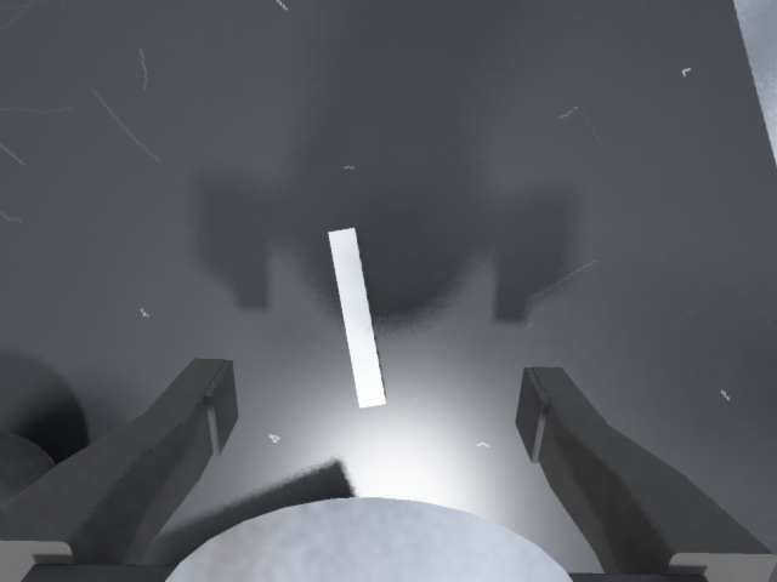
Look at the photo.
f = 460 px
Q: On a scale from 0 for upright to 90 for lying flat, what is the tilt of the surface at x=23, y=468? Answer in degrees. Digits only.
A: 0
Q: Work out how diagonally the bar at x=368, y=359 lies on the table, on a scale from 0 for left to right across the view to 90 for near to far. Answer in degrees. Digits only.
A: 80
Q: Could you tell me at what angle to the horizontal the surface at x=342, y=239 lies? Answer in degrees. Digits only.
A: 0
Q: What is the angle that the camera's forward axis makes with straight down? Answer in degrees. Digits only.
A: 4
